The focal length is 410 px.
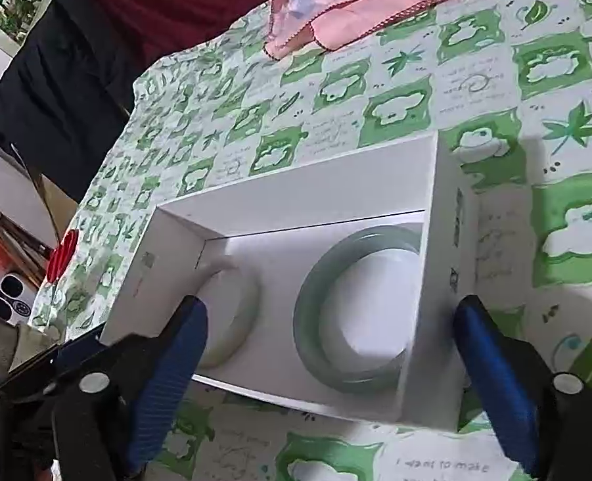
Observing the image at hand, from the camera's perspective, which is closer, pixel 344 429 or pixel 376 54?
pixel 344 429

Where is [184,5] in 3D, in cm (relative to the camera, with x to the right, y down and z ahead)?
(-18.6, -36.6, 54.7)

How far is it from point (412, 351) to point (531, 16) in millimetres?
203

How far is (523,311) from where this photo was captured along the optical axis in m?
0.12

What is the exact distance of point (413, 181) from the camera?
0.494ft

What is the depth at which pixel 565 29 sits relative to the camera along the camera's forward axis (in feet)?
0.51

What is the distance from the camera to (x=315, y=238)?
20.3 cm

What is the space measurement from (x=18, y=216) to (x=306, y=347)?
282.2 cm

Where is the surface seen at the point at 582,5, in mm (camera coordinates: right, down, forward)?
(158, -128, 154)

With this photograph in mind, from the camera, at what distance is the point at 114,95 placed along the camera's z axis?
821 millimetres

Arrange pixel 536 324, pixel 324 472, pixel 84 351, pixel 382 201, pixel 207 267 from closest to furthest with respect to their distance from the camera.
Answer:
pixel 536 324 → pixel 324 472 → pixel 382 201 → pixel 84 351 → pixel 207 267

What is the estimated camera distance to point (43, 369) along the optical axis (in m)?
0.19

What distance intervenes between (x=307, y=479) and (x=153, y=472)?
4.32 inches

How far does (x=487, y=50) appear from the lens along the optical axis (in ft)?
0.62

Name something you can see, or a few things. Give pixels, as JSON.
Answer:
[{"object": "greener bangle", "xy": [316, 295]}, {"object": "pale whitish bangle", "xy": [240, 318]}]

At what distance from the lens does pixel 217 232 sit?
0.25 m

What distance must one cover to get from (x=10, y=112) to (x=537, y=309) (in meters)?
1.16

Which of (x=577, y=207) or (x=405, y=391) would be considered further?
(x=577, y=207)
